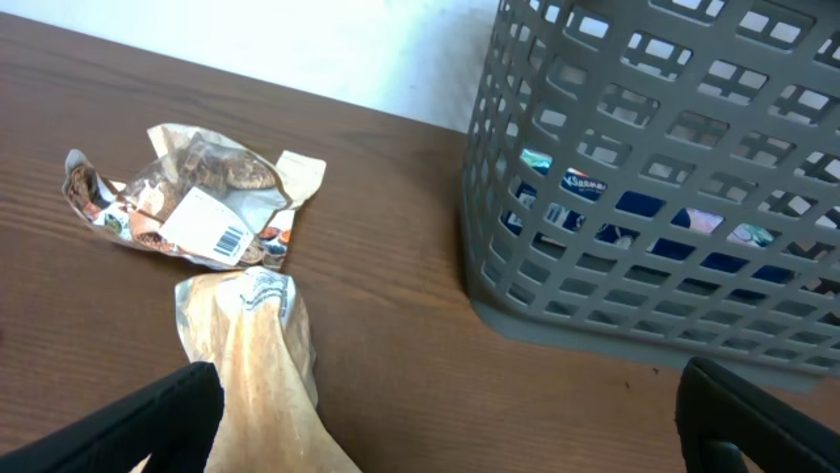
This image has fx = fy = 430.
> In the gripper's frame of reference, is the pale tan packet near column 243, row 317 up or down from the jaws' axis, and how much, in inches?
The gripper's vertical error to the pale tan packet near column 243, row 317, expressed in its own frame, is 2.3 inches down.
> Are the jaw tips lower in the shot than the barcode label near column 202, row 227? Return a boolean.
True.
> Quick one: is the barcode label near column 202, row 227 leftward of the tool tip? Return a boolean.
True
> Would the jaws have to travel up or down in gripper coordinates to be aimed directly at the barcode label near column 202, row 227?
For pointing at the barcode label near column 202, row 227, the required vertical shift in the end effector's frame is down.
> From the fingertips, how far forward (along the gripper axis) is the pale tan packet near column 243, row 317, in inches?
Along the gripper's pointing direction, the pale tan packet near column 243, row 317 lies ahead of the fingertips by 4.1 inches.
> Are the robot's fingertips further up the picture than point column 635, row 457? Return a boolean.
True.
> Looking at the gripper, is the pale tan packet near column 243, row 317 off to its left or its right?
To grasp the pale tan packet near column 243, row 317, the jaws have to slide left.
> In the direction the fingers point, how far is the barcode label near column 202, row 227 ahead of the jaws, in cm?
Along where the gripper points, the separation between its tips and the barcode label near column 202, row 227 is 17.6 centimetres.
